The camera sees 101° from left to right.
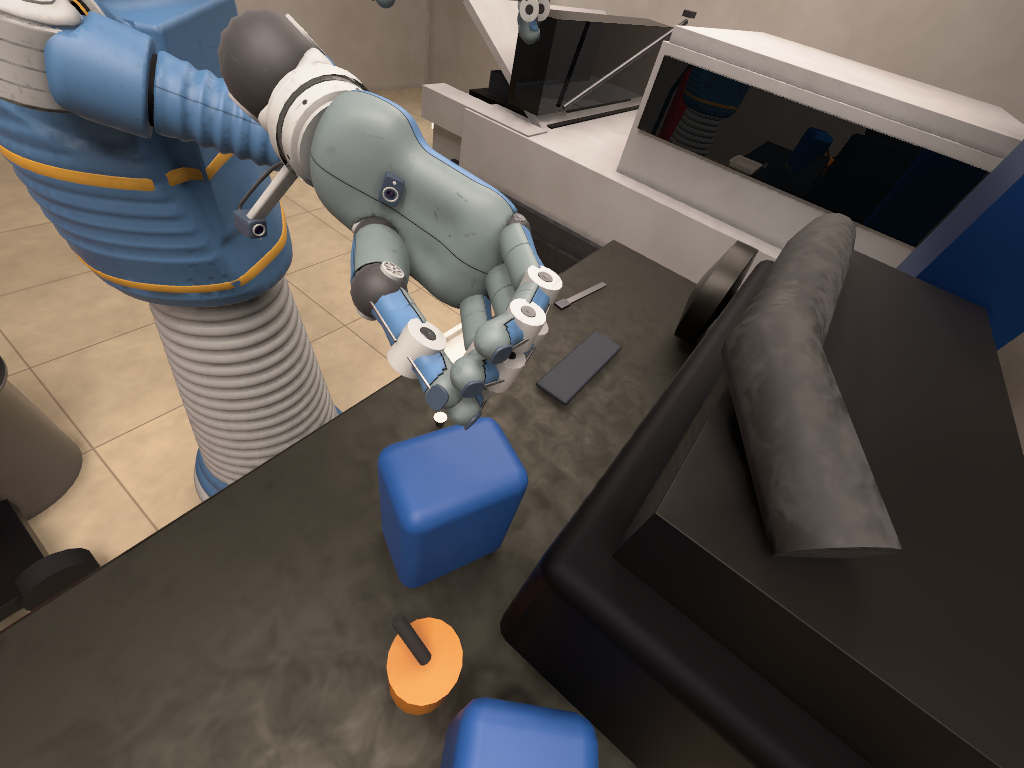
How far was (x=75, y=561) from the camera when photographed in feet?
4.316

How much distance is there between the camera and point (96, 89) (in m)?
0.521

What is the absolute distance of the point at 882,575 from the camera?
0.456m

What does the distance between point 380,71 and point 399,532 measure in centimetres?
637.3

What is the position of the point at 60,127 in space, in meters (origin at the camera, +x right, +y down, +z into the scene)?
(-0.682, -0.387, 0.634)

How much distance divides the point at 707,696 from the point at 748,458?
10.51 inches

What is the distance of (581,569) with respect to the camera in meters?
0.528

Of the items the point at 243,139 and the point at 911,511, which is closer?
the point at 911,511

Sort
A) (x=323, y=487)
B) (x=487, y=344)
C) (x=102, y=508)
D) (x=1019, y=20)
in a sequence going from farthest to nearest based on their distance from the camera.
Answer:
(x=1019, y=20), (x=102, y=508), (x=323, y=487), (x=487, y=344)

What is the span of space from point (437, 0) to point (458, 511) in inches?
266.88

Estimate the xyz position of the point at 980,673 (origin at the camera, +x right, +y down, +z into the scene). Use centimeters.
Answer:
(45.1, 27.8, 40.4)

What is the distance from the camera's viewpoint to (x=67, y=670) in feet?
2.091

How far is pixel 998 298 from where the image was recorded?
0.988 m

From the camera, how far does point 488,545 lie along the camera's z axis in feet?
2.637

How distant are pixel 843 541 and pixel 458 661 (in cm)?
52.5

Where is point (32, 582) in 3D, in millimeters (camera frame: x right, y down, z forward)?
(-1422, 589, 1245)

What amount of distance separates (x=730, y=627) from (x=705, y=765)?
201 mm

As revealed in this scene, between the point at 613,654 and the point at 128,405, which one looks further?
the point at 128,405

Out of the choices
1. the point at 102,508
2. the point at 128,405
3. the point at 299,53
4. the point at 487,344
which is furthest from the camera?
the point at 128,405

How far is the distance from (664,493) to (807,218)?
2027mm

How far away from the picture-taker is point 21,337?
197.6 centimetres

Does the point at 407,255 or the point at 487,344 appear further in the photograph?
the point at 407,255

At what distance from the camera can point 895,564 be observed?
46.8 centimetres
